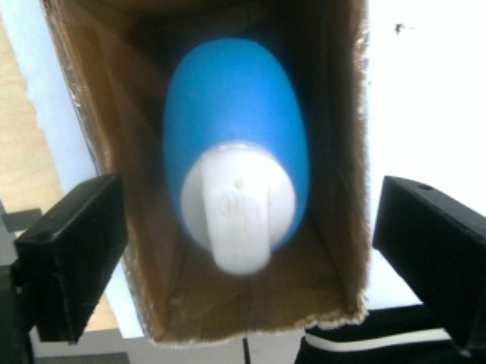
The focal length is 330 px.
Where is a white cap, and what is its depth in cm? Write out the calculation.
Location: (237, 193)
Endpoints: (195, 162), (277, 243)
Size in pixels = √((277 - 195)² + (243 - 162)²) = 115 px
Real size ≈ 3.2 cm
Depth = focal length × real size / size in pixels = 330 × 3.2 / 115 = 9.2 cm
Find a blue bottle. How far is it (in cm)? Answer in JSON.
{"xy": [236, 158], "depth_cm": 8.7}
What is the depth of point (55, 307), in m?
0.068
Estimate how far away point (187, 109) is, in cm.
10.8
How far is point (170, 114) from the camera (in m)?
0.106
